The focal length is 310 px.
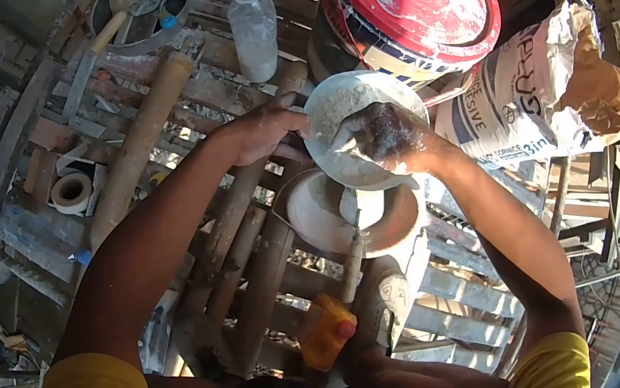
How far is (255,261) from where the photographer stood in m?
0.631

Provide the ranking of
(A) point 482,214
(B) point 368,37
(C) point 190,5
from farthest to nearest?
(C) point 190,5, (B) point 368,37, (A) point 482,214

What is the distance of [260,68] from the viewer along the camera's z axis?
616 millimetres

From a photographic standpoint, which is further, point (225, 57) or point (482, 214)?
point (225, 57)

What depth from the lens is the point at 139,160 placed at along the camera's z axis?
0.577m

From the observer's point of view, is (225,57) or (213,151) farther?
(225,57)

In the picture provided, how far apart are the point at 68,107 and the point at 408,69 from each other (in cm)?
75.8

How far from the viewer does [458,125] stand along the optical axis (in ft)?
2.049

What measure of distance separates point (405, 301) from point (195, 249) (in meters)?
0.435

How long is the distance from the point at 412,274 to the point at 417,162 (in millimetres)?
398

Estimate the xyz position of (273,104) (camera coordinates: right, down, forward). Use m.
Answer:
(-0.042, -0.105, 0.354)

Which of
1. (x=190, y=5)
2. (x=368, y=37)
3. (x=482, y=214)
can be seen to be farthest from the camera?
(x=190, y=5)

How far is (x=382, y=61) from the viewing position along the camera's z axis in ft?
1.446

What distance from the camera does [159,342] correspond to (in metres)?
0.538

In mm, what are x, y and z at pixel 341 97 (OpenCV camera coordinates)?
(46, -136, 425)

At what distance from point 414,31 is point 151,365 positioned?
782 millimetres

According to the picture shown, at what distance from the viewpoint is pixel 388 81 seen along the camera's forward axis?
0.400 metres

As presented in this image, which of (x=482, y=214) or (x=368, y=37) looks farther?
(x=368, y=37)

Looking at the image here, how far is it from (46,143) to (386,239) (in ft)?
2.672

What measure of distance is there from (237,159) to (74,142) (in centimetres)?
52.7

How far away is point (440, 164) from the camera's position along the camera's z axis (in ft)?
0.945

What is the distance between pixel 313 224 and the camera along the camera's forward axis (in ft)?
2.085

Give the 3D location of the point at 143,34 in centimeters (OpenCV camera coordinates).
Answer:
(-37.3, -37.1, 57.0)
